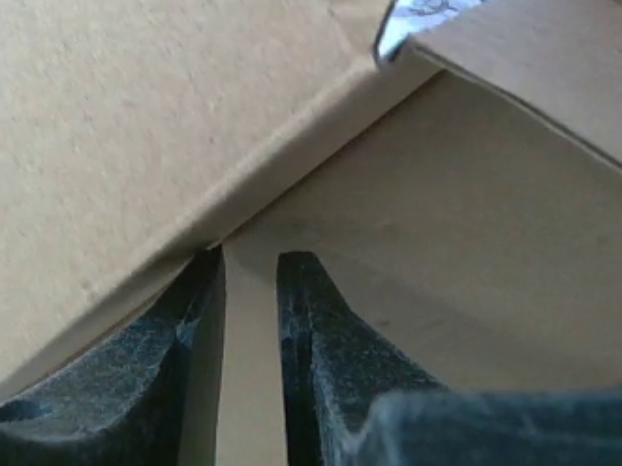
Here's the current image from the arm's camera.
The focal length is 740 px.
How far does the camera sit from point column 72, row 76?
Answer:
13.9 centimetres
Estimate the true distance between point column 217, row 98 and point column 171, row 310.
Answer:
3.7 centimetres
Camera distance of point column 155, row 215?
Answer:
13.7 centimetres
